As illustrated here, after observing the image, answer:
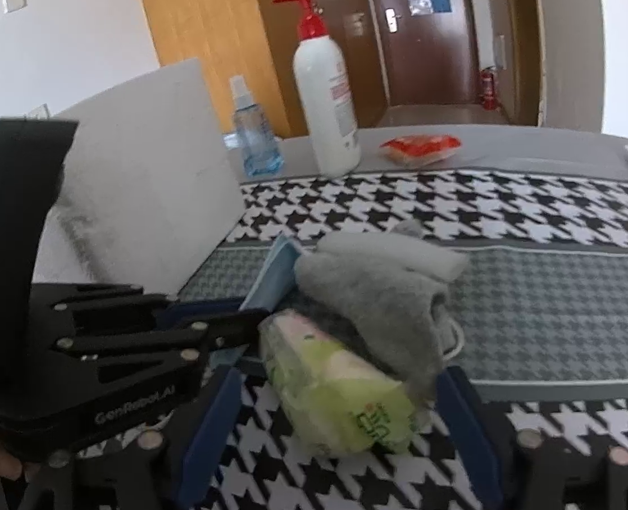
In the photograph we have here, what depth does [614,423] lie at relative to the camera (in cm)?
9.6

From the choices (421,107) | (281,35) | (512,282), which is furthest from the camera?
(421,107)

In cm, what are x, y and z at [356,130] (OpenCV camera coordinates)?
(4.4, -13.6, 35.8)

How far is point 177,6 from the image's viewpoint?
1178 mm

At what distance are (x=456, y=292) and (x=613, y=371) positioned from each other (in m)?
0.104

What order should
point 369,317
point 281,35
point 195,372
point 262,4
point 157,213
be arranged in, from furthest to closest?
point 281,35 > point 262,4 > point 157,213 > point 369,317 > point 195,372

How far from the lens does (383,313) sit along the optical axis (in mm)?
137

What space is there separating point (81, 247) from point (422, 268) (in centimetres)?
20.1

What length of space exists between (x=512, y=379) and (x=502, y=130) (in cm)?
38.0

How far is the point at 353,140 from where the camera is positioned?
0.352m

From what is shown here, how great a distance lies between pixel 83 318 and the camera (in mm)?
142

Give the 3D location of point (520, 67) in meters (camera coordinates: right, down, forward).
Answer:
(1.502, -1.448, 1.953)

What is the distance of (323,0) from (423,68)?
73.19 inches

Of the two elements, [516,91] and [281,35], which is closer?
[281,35]

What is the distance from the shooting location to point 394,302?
0.134 metres

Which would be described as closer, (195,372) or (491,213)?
(195,372)

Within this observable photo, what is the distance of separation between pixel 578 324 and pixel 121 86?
32.0 centimetres

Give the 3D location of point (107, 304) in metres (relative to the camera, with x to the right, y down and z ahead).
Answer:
(-0.107, 0.023, 0.154)

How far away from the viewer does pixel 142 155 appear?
0.707 feet

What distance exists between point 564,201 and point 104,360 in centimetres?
33.1

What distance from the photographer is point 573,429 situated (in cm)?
10.3

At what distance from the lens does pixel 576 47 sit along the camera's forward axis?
2.995ft

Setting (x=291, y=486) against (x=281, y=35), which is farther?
(x=281, y=35)
